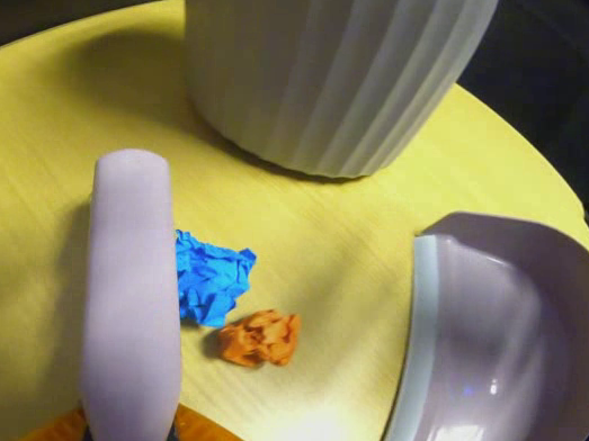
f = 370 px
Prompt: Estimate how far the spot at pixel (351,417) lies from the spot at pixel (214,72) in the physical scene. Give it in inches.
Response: 8.8

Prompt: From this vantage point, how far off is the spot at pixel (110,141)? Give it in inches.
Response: 7.9

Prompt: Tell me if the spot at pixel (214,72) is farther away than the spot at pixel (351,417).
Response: Yep.

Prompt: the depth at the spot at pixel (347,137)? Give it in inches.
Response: 8.4

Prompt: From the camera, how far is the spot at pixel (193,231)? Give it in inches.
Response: 7.3

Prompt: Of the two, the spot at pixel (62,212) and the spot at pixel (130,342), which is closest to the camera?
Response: spot at pixel (130,342)

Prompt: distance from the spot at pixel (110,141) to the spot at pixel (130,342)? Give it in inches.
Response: 6.3

